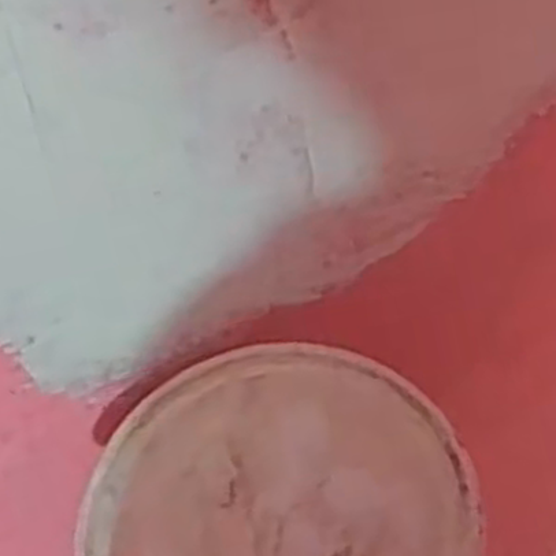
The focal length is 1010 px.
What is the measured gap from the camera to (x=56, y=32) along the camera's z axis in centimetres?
33.7

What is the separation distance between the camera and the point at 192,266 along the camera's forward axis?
466mm

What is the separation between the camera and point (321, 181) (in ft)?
1.518

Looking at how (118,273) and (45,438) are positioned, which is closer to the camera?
(118,273)

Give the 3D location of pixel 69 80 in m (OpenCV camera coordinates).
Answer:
(-0.068, -0.065, 0.353)

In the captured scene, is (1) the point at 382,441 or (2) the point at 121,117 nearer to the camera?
(2) the point at 121,117

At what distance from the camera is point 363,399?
486mm

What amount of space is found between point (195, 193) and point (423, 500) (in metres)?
0.171

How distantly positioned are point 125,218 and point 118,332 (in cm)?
7.4

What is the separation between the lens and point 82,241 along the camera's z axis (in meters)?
0.416

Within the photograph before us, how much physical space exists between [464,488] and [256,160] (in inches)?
6.82

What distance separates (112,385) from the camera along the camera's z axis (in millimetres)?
499

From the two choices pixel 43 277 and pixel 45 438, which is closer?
pixel 43 277

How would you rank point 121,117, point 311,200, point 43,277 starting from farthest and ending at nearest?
point 311,200 > point 43,277 > point 121,117

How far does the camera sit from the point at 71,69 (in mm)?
351

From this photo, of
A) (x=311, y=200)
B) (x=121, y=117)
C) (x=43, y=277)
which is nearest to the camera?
(x=121, y=117)

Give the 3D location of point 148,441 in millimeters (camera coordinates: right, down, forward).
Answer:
(-61, 78, 487)

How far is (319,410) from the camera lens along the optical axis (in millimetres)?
485

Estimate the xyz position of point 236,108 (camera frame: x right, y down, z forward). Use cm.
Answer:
(-1.5, -6.4, 40.1)

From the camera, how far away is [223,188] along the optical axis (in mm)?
433

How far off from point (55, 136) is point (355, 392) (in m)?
0.195

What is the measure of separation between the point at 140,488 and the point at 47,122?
0.189 metres

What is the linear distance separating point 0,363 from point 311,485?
147 millimetres
